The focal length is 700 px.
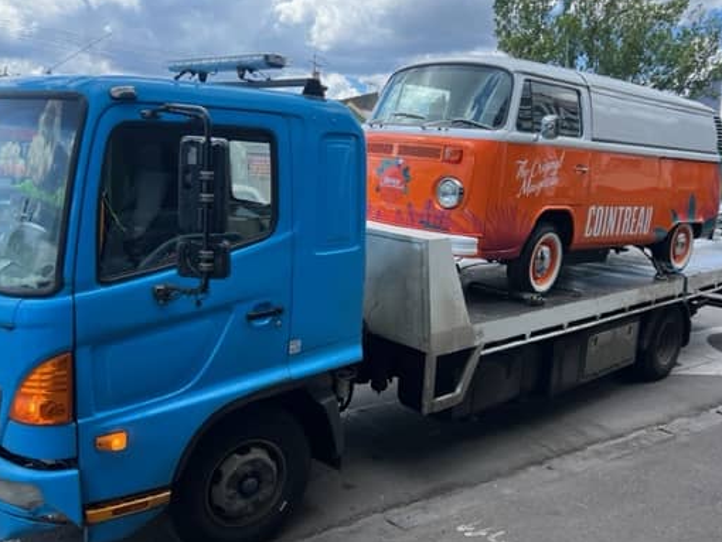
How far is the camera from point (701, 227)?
833 cm

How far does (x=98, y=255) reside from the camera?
3.06 m

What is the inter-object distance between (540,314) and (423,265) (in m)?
1.56

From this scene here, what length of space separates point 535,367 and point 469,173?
177 cm

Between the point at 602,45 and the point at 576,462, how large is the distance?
907 inches

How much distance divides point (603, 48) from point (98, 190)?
25403 mm

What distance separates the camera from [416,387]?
4788mm

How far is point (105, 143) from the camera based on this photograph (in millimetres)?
3049

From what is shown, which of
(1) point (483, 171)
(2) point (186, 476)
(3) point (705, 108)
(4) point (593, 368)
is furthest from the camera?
(3) point (705, 108)

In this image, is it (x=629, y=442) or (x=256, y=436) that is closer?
(x=256, y=436)

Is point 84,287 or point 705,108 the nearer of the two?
point 84,287

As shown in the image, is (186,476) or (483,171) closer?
(186,476)

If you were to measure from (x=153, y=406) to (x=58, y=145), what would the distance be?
4.15ft

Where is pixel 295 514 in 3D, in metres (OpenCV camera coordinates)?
(-0.42, 1.56, 4.47)

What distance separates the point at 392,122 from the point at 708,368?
507 centimetres

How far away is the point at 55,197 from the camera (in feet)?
10.0

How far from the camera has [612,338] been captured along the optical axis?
671 centimetres

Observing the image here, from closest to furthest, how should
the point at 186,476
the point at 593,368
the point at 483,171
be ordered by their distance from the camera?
the point at 186,476, the point at 483,171, the point at 593,368

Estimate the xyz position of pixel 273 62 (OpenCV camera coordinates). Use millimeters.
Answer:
(-497, -1190, 4028)

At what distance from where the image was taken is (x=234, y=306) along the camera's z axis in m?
3.55

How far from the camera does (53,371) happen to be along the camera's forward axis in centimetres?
299

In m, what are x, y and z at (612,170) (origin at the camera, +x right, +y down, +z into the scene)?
(2.40, -0.96, 6.66)

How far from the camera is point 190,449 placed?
3497 mm
